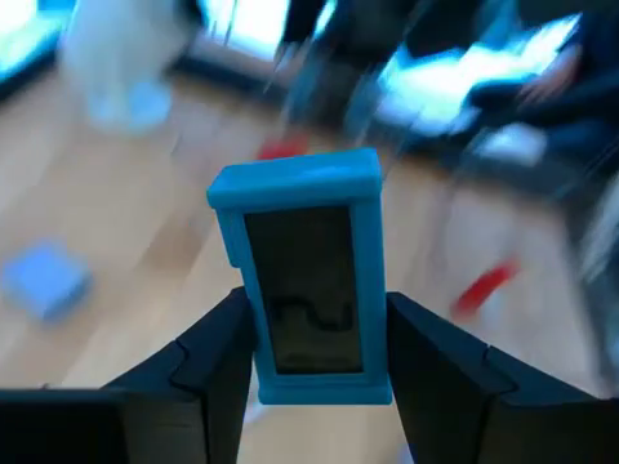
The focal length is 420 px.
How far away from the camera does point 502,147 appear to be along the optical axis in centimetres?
62.3

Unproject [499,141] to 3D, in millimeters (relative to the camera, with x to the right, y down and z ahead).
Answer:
(267, -128, 610)

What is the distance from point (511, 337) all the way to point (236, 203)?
1.442 feet

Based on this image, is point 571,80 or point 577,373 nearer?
point 577,373

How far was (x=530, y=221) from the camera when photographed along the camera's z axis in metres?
0.583

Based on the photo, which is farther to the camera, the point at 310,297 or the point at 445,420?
the point at 310,297

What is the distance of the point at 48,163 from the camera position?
428 mm

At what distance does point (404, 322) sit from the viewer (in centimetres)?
8.8

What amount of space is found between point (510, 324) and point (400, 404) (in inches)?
16.38

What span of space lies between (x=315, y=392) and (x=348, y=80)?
19.91 inches

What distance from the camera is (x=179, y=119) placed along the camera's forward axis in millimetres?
531

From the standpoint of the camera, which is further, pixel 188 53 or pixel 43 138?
pixel 188 53

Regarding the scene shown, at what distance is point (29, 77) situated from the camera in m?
0.493

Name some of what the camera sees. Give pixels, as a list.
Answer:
- dark window (304,279)

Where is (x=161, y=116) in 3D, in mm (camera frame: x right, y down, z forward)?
(-187, -145, 513)

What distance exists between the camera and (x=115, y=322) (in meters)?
0.338

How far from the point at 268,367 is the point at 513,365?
0.182 ft

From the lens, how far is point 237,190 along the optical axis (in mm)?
83
